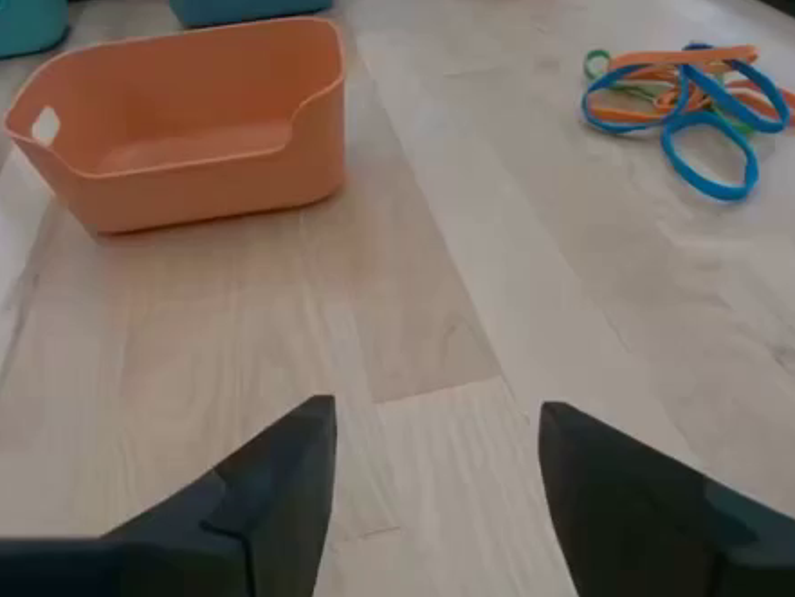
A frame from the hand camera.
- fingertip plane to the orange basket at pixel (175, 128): 26.0 cm
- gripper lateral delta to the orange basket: Left by 13.4 cm
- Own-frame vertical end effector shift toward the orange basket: Up
